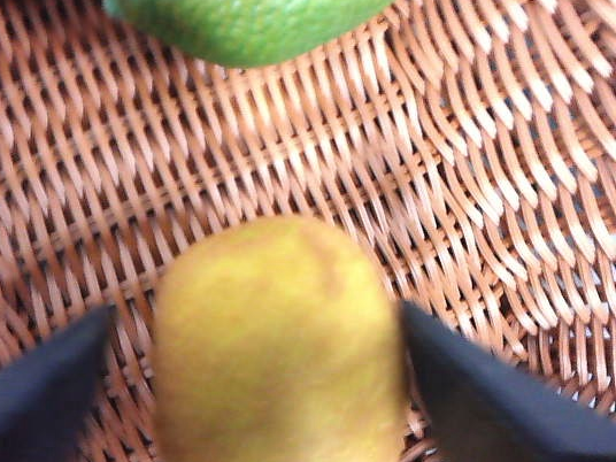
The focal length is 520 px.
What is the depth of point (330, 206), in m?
0.157
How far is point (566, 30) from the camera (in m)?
0.123
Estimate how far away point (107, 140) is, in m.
0.151
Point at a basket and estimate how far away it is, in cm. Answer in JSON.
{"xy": [62, 152], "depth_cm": 14.9}
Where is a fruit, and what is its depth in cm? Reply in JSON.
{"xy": [279, 364], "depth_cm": 9.7}
